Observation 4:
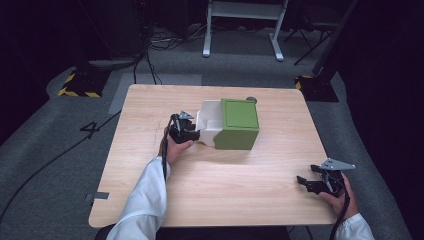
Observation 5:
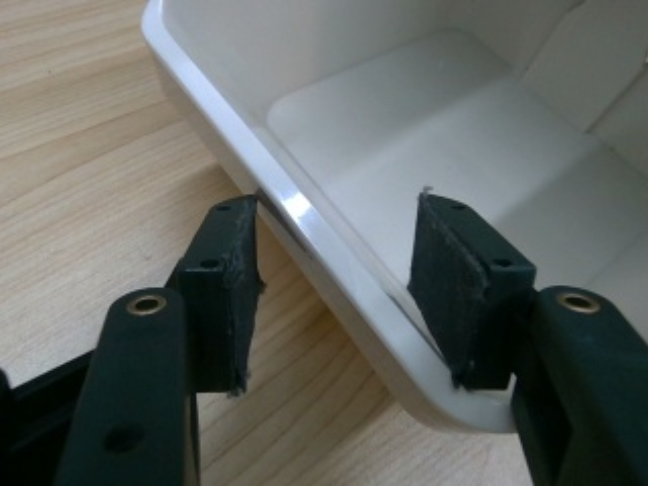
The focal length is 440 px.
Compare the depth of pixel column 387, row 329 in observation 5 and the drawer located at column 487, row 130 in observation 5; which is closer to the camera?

Pixel column 387, row 329 in observation 5

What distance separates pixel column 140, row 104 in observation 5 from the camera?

169 mm

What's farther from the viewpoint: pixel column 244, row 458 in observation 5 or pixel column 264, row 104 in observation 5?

Pixel column 264, row 104 in observation 5

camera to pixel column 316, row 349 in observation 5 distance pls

132 mm

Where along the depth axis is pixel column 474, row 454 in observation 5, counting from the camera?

125 mm

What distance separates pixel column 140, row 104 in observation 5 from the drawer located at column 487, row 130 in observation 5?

144 mm

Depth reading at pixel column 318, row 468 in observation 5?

115 mm

